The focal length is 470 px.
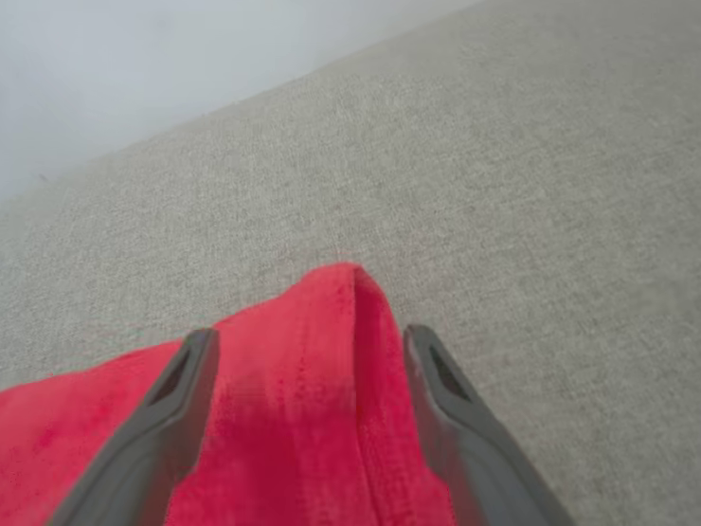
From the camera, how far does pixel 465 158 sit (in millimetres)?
186

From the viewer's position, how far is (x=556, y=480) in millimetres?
111

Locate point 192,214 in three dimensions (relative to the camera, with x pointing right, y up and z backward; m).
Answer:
(-0.071, 0.022, -0.208)

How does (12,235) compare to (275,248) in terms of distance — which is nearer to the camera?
(275,248)

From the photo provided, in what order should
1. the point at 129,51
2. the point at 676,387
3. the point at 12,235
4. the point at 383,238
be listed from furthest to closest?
the point at 129,51
the point at 12,235
the point at 383,238
the point at 676,387

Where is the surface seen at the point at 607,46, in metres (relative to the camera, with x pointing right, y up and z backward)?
(0.110, 0.093, -0.209)

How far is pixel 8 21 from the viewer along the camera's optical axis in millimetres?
374

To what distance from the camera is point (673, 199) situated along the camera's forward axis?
153 mm

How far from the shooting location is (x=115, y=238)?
212mm

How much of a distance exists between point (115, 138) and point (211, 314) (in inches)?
16.06

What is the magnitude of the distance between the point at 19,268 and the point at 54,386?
0.357 feet

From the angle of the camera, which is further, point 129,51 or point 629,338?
point 129,51

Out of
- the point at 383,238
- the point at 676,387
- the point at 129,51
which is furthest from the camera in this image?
the point at 129,51

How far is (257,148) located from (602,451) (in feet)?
0.617

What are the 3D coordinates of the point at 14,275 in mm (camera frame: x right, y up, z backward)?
(-163, -6, -216)

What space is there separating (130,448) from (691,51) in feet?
0.786

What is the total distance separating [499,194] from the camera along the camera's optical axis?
0.557ft

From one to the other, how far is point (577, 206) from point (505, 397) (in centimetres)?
7.3

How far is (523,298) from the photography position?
0.142 meters

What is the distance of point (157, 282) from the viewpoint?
0.607 feet

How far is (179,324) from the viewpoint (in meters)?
0.167

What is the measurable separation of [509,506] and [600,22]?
0.758 ft

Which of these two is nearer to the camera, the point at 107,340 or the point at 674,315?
the point at 674,315
